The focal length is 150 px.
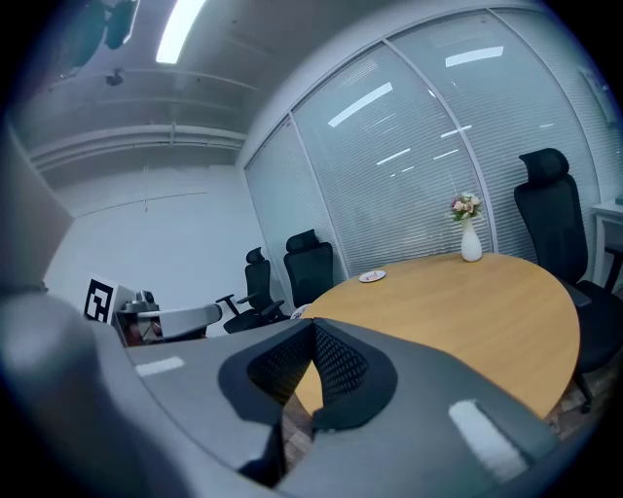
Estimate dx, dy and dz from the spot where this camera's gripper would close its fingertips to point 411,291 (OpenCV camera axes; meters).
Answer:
(0.393, 0.124, 0.398)

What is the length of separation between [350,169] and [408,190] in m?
0.43

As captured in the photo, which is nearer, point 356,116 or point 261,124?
point 356,116

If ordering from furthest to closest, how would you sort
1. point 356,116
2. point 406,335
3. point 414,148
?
1. point 356,116
2. point 414,148
3. point 406,335

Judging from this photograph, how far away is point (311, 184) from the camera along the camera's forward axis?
1248 mm

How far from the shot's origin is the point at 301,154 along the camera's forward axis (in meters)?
1.23

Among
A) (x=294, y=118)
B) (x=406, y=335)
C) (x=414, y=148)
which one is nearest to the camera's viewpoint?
(x=406, y=335)

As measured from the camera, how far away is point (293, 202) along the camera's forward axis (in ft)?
4.70

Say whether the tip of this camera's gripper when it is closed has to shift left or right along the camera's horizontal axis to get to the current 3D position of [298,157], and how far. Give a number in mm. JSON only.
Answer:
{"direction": "left", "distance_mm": 135}

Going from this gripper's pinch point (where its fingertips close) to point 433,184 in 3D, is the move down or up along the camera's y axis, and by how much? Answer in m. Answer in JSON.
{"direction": "up", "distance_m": 0.420}

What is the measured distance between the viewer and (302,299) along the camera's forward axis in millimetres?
1288

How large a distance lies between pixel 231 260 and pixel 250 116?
1968 millimetres

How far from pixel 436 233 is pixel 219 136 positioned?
100.11 inches

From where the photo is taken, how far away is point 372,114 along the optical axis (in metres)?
0.76

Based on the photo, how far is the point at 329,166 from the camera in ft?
3.60

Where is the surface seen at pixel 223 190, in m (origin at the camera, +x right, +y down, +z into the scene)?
(-1.271, -0.797, 1.814)

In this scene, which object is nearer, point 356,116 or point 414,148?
point 414,148

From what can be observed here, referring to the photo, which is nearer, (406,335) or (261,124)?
(406,335)

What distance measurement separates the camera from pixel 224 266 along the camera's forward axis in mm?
1673

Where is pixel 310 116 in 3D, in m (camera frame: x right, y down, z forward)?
(-0.030, -1.162, 1.056)

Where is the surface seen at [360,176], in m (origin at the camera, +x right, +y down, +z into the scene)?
(0.337, -0.500, 0.965)

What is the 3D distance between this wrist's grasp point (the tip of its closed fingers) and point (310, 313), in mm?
569

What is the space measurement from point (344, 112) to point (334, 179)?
542mm

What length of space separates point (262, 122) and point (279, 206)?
110.8cm

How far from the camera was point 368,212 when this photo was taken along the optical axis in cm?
100.5

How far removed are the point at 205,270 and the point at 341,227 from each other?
5.357ft

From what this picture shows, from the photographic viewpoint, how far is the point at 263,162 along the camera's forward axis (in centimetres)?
157.9
